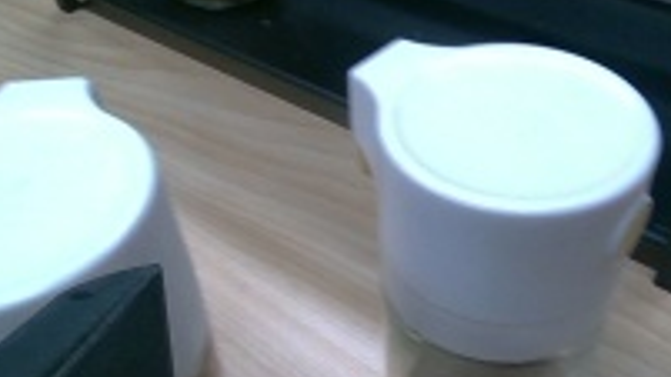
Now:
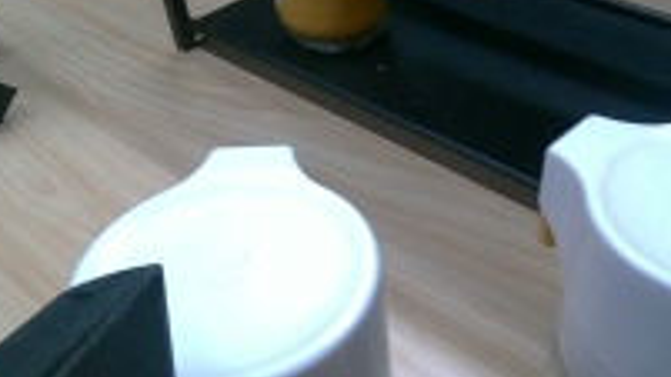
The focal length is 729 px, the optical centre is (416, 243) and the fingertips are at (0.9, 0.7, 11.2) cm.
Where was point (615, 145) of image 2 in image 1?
[417, 67]
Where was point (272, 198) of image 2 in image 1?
[57, 127]
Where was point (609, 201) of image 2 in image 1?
[400, 120]
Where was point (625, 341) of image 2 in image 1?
[429, 262]
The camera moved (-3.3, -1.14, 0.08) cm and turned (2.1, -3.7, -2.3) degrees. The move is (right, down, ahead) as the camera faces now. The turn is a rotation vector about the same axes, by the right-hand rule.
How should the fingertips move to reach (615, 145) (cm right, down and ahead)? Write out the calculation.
Match in image 1: (417, 67)
Lens distortion: small
Corrected for the turn = (417, 67) rotated by (-2.1, 3.7, 2.3) degrees = (470, 96)
Shift in x = 470 − 615 = -145 px
Pixels from centre = 470 − 416 = 54 px
Depth = (focal length × move right − pixels from centre × move ahead) ÷ shift = (729 × (-3.3) − 54 × 0.08) ÷ (-145) = (-2405.7 − 4.32) ÷ (-145) = -2410.02 ÷ (-145) = 16.6 cm
Right of the camera = (x − centre x) × depth ÷ focal length = (615 − 416) × 16.6 ÷ 729 = 4.5 cm
Down from the camera = (y − centre y) × depth ÷ focal length = (145 − 243) × 16.6 ÷ 729 = -2.2 cm
Offset = (right, down, depth) − fingertips = (4.5, -2.2, 16.6) − (0.9, 0.7, 11.2) = (3.6, -2.9, 5.4) cm
Between the fingers? no
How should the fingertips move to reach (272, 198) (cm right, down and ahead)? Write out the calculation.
Match in image 1: (57, 127)
Lens distortion: small
Corrected for the turn = (57, 127) rotated by (-2.1, 3.7, 2.3) degrees = (120, 144)
Shift in x = 120 − 272 = -152 px
Pixels from centre = 120 − 416 = -296 px
Depth = (focal length × move right − pixels from centre × move ahead) ÷ shift = (729 × (-3.3) − (-296) × 0.08) ÷ (-152) = (-2405.7 − (-23.68)) ÷ (-152) = -2382.02 ÷ (-152) = 15.7 cm
Right of the camera = (x − centre x) × depth ÷ focal length = (272 − 416) × 15.7 ÷ 729 = -3.1 cm
Down from the camera = (y − centre y) × depth ÷ focal length = (198 − 243) × 15.7 ÷ 729 = -1.0 cm
Offset = (right, down, depth) − fingertips = (-3.1, -1.0, 15.7) − (0.9, 0.7, 11.2) = (-4.0, -1.7, 4.5) cm
Between the fingers? no
